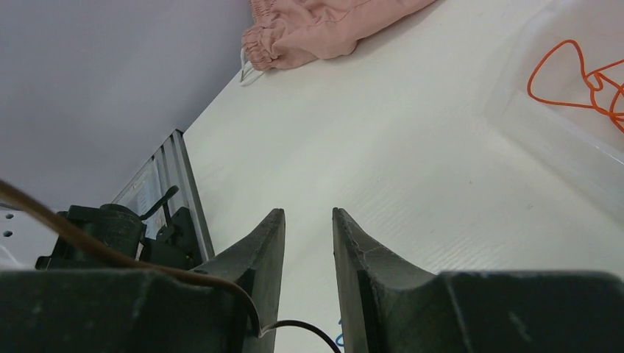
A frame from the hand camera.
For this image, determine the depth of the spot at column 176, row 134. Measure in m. That's 0.615 m.
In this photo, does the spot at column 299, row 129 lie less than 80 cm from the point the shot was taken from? yes
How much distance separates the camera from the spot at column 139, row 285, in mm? About 33 mm from the camera.
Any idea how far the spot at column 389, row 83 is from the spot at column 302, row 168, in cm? Just about 13.5 cm.
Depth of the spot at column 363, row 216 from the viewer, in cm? It's 29.7 cm away.
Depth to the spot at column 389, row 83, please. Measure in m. Close to 0.345 m.
